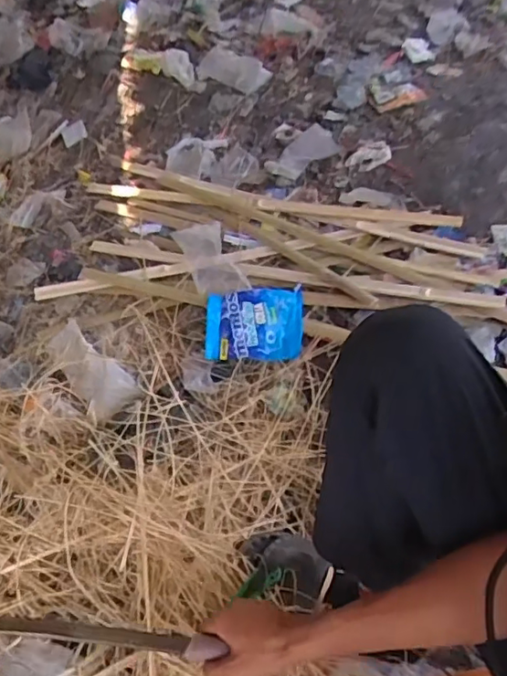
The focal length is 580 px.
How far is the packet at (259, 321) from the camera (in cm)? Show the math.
Edges: (205, 327), (303, 327)
Actual size ≈ 19.7 cm
Apparent size = 303 − 205 = 98 px
Distance from the camera = focal length × actual size / apparent size = 580 × 19.7 / 98 = 116.6 cm
